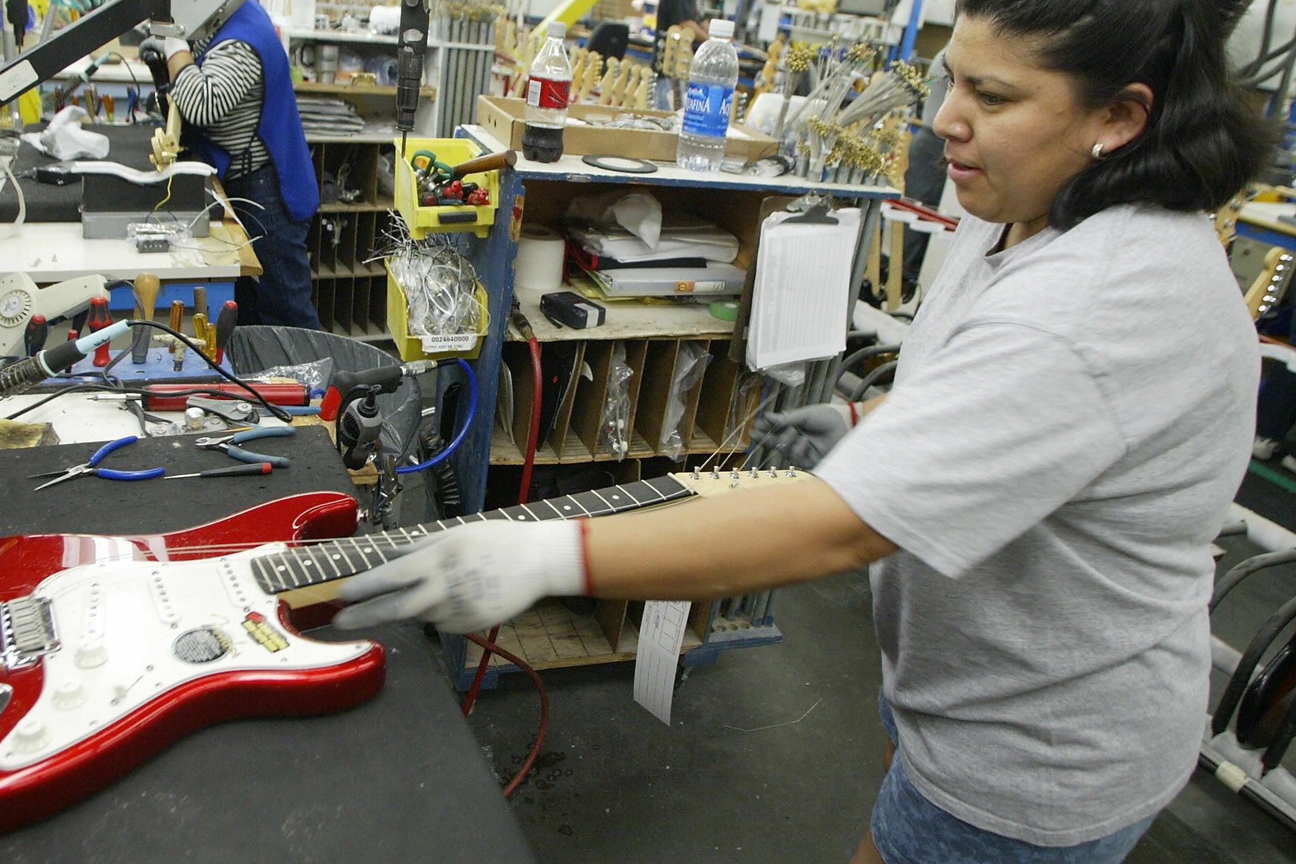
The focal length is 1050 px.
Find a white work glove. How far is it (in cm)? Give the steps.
Pixel: (472, 576)
Endpoints: (335, 616), (583, 550)
Span in pixels = √((583 − 335)² + (616 − 550)²) = 257 px
Actual span ≈ 22.4 cm
Distance from the camera = focal length × actual span ÷ span in pixels = 1050 × 22.4 ÷ 257 = 91.5 cm
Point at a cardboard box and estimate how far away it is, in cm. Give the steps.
Pixel: (610, 139)
Endpoints: (476, 117), (777, 149)
Span in pixels = √((777 − 476)² + (149 − 117)²) = 303 px
Actual span ≈ 51.8 cm
Distance from the camera = focal length × actual span ÷ span in pixels = 1050 × 51.8 ÷ 303 = 179.5 cm
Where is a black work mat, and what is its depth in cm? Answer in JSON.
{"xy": [219, 770], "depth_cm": 86.7}
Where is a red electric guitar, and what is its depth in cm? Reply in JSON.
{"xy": [111, 655], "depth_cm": 89.7}
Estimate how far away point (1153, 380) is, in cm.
81.9
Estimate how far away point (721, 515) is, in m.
0.868
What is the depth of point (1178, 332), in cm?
82.6
